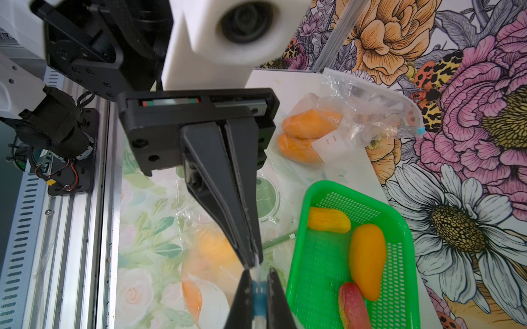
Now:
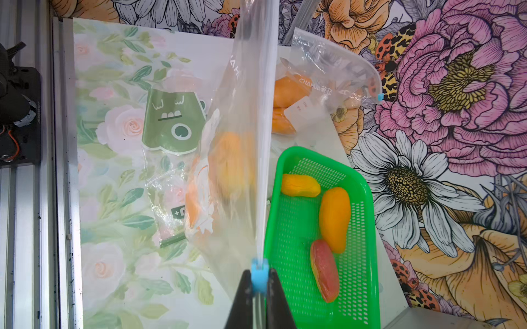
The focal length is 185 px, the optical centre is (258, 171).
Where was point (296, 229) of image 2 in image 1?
[323, 268]
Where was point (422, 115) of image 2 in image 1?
[475, 150]
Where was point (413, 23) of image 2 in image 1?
[460, 50]
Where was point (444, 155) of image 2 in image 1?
[506, 199]
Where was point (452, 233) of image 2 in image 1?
[521, 294]
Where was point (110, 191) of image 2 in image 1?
[145, 219]
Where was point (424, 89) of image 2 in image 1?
[476, 121]
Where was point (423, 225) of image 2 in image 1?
[480, 278]
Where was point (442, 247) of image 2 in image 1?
[508, 309]
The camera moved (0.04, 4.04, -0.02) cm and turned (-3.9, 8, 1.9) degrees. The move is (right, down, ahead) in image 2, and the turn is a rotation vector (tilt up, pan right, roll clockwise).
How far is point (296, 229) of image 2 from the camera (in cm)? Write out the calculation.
Same point in image 1: (323, 268)
Lens distortion: small, but non-square pixels can throw off triangulation
Depth ≈ 46.2 cm
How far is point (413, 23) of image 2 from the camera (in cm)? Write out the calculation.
Same point in image 1: (460, 50)
Lens distortion: small, but non-square pixels can throw off triangulation
Depth ≈ 41.3 cm
